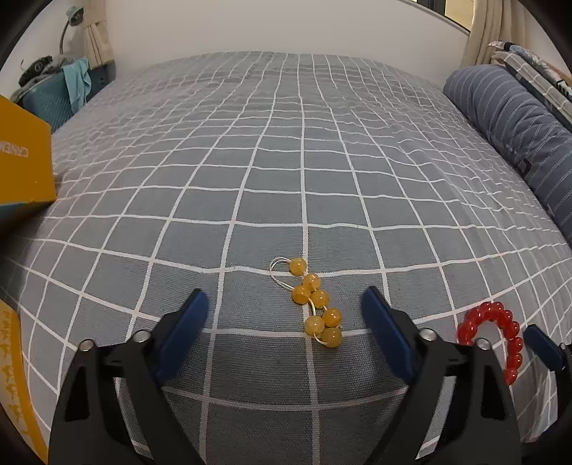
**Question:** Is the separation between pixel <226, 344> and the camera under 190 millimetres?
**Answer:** Yes

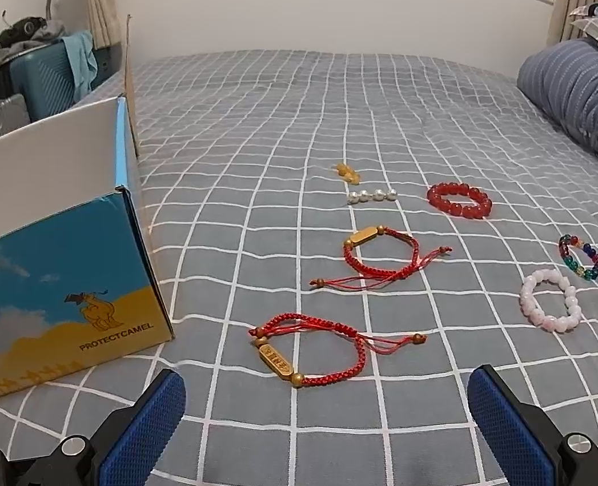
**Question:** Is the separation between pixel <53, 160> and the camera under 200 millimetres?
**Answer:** No

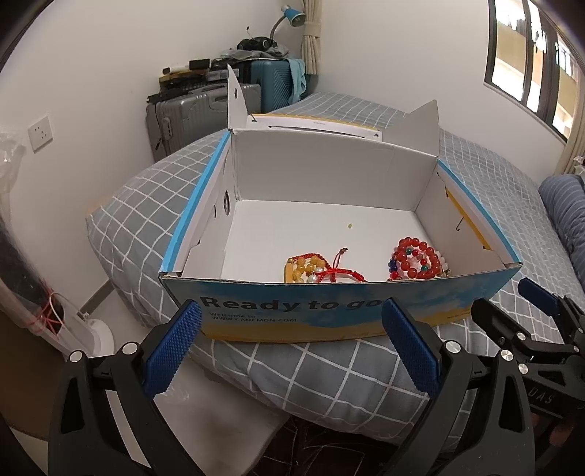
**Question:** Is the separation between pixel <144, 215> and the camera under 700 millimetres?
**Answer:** Yes

